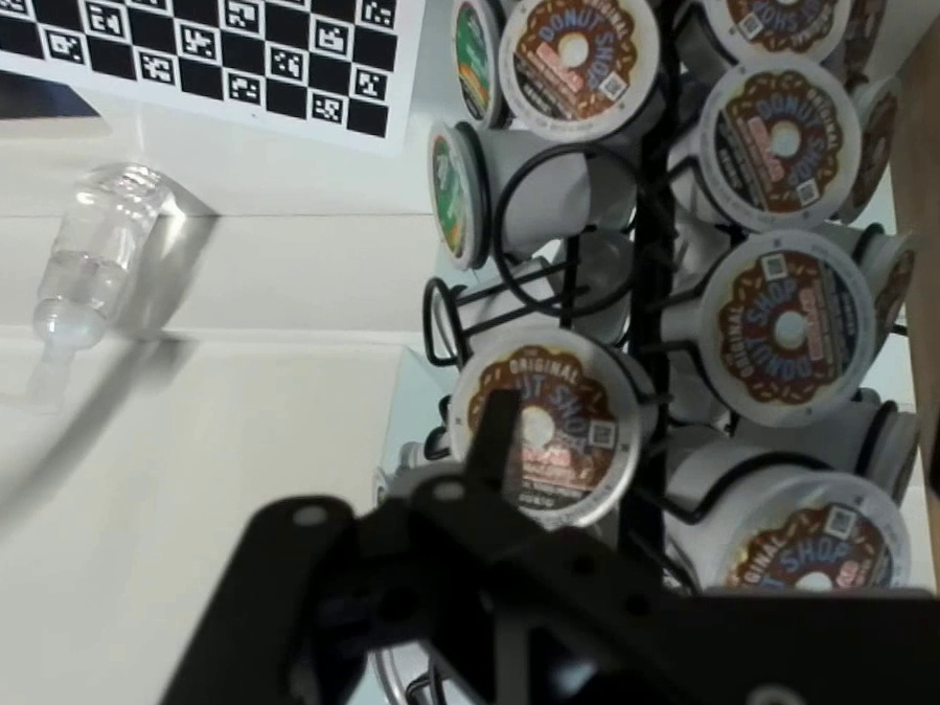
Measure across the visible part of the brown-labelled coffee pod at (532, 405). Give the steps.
Physical size ≈ 4.9 cm
Edge pixels: (471, 358), (630, 480)
Size in the image = √((630 − 471)² + (480 − 358)²) = 200 px
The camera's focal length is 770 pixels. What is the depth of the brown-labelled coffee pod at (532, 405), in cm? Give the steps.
Distance from the camera = focal length × physical size / size in the image = 770 × 4.9 / 200 = 18.9 cm
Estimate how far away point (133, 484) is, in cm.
57.1
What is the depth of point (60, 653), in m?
0.532
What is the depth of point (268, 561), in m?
0.097
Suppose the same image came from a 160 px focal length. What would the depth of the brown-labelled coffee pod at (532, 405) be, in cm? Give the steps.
Distance from the camera = focal length × physical size / size in the image = 160 × 4.9 / 200 = 3.9 cm
